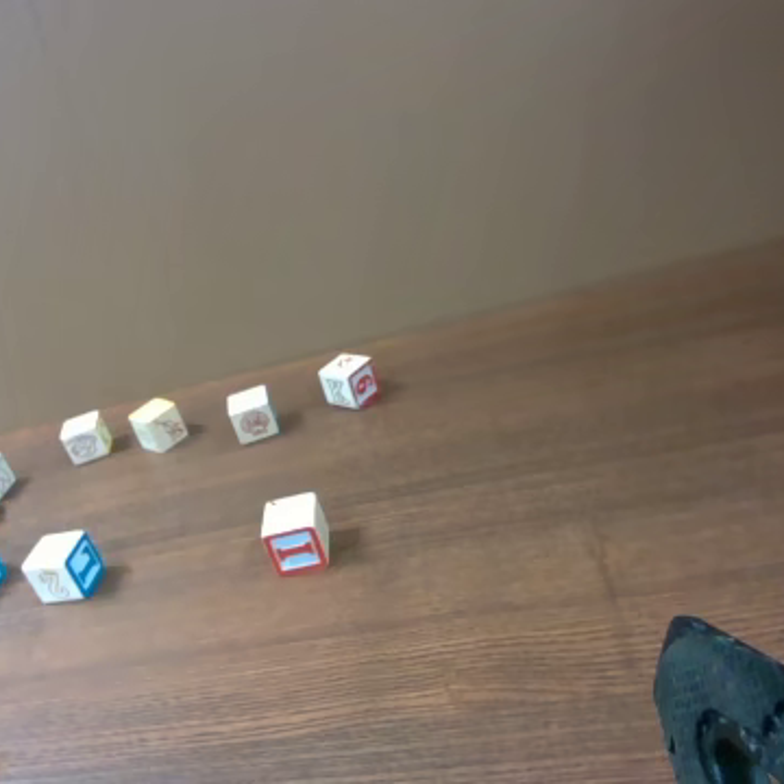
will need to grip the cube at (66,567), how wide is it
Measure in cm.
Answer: Looks like 4.1 cm.
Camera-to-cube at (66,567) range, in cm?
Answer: It's 41.0 cm away.
